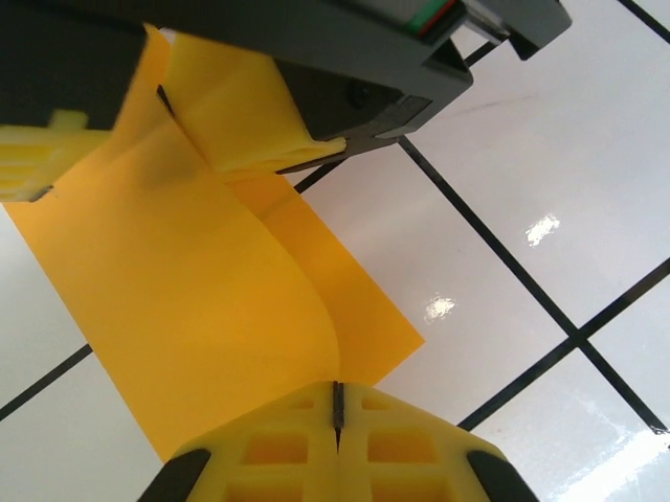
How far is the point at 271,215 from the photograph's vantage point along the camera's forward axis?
0.155 meters

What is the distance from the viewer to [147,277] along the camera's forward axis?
0.150m

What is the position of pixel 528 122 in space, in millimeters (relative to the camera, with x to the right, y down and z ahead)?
(72, -48, 151)

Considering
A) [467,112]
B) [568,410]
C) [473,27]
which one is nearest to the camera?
[473,27]

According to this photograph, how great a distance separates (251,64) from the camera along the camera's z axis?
3.46 inches

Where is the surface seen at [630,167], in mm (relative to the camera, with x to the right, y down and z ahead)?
(104, -30, 143)

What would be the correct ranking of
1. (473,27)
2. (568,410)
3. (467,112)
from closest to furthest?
(473,27)
(568,410)
(467,112)

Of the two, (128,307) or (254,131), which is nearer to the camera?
(254,131)

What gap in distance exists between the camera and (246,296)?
145 millimetres

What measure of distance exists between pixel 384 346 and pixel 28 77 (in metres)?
0.122

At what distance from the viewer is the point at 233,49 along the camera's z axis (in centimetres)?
9.1

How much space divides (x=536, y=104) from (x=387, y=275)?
0.085m

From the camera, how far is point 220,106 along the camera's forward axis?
9.6cm

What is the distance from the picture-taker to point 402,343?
14.1cm

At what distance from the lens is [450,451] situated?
6.2 centimetres

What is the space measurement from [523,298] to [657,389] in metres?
0.048

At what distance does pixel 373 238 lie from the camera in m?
0.149

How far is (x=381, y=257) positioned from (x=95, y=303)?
0.107 meters

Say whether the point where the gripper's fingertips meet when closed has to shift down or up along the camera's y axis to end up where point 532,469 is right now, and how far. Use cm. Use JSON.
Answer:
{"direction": "down", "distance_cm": 3.3}

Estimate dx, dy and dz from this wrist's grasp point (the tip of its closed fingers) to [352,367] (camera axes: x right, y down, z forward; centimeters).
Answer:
(0.5, 0.5, 4.7)

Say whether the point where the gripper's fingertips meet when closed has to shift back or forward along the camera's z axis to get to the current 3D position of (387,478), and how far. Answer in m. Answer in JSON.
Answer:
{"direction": "back", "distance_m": 0.037}

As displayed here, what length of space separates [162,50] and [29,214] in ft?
0.279

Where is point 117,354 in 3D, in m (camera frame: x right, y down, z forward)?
(-0.078, 0.036, 0.148)

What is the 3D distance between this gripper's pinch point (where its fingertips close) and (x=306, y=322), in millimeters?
51

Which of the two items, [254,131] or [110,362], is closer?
[254,131]

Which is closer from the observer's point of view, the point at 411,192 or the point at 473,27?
the point at 473,27

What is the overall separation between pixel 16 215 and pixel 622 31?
246 mm
